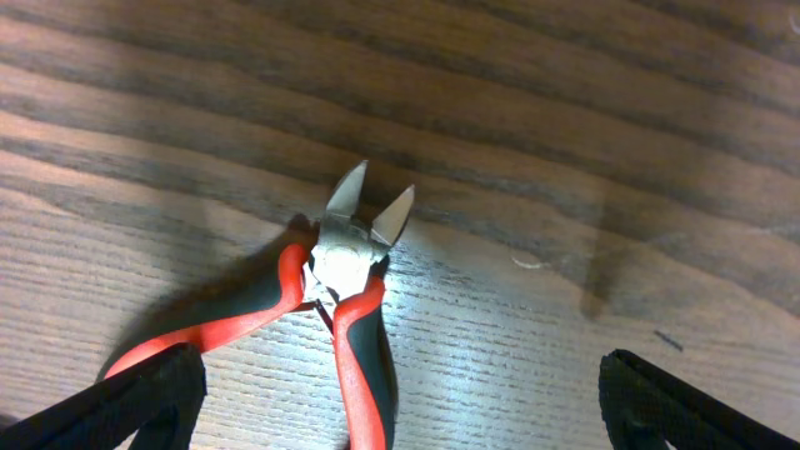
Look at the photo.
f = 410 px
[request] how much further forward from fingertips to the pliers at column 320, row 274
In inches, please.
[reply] Approx. 0.3 inches
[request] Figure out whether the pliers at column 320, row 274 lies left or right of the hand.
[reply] Left
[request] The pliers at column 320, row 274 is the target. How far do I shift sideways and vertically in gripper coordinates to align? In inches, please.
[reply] Left: 0.7 inches, up: 0.9 inches
